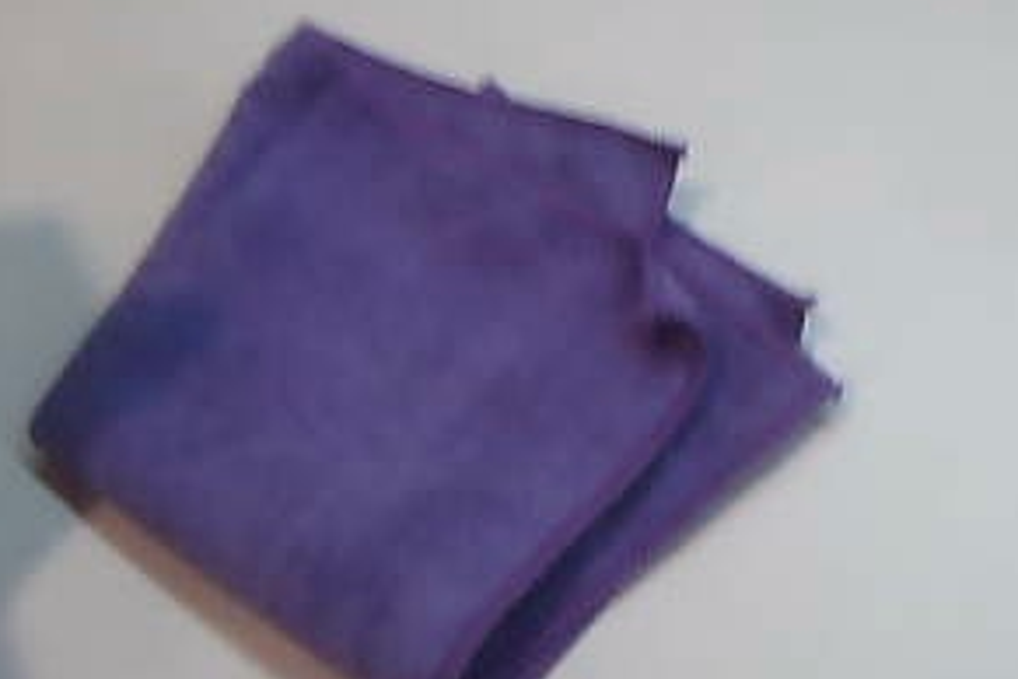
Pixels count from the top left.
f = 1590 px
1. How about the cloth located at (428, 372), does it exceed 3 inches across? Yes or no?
yes
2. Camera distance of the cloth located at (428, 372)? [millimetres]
About 420 millimetres from the camera.
